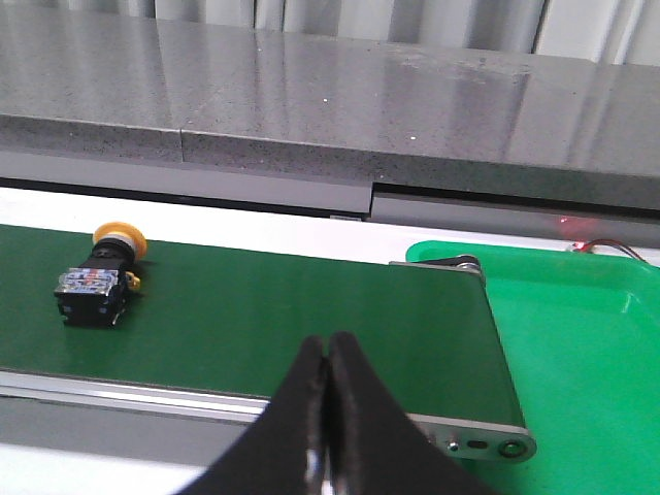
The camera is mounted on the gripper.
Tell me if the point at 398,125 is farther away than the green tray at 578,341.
Yep.
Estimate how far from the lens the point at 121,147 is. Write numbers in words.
Fifty-eight centimetres.
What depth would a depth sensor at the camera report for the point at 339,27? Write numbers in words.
One hundred eight centimetres.
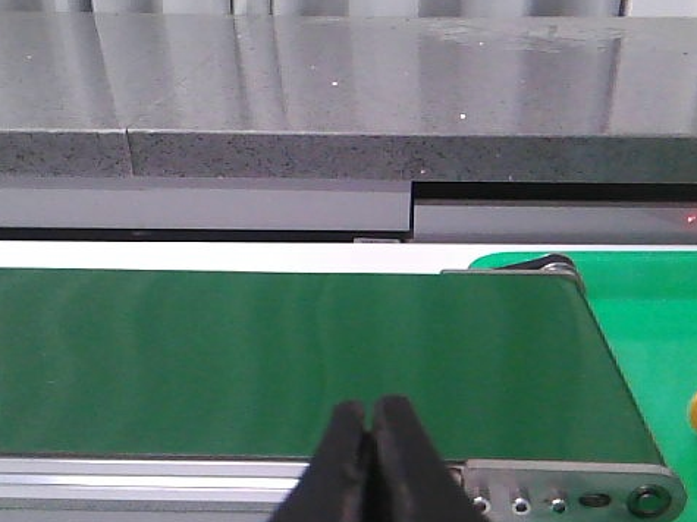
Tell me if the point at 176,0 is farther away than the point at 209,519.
Yep.
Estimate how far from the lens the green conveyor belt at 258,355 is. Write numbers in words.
Thirty-four centimetres.
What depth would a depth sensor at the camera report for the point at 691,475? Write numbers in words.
Thirty-six centimetres.
